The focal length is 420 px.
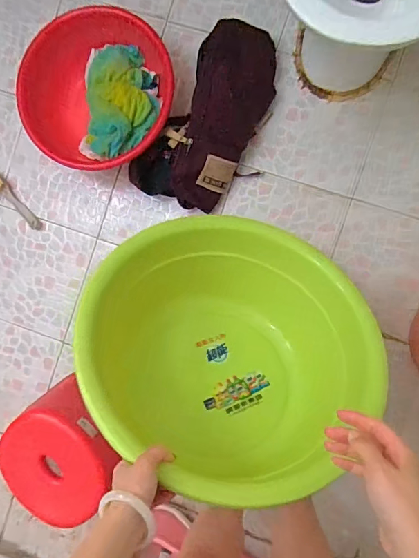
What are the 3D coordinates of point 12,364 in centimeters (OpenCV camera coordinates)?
(-53.8, 23.4, 114.3)

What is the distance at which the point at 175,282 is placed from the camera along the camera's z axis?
793mm

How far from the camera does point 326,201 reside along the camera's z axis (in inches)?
40.67

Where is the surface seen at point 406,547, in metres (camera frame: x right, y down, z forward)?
(0.170, 0.232, 0.359)

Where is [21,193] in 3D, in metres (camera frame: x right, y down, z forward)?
(-0.504, -0.228, 1.117)

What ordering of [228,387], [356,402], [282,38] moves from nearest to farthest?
1. [356,402]
2. [228,387]
3. [282,38]

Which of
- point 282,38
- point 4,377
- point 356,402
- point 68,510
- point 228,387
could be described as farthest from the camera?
point 4,377

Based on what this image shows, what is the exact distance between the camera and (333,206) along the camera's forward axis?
3.392ft

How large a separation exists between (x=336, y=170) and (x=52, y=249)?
2.505ft

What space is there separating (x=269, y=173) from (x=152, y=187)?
0.294 metres

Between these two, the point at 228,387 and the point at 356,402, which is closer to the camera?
the point at 356,402

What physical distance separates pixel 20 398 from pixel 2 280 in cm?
32.4

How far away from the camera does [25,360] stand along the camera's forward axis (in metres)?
1.140

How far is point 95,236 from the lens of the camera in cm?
111.8

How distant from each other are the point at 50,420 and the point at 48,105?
0.757 metres

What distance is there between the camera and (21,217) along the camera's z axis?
3.705 ft

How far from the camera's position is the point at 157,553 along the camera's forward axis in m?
1.031

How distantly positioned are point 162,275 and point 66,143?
545 millimetres

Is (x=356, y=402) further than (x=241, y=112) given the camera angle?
No

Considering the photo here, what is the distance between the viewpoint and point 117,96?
977mm

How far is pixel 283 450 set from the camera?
2.530ft

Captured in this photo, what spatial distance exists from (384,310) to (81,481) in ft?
2.684
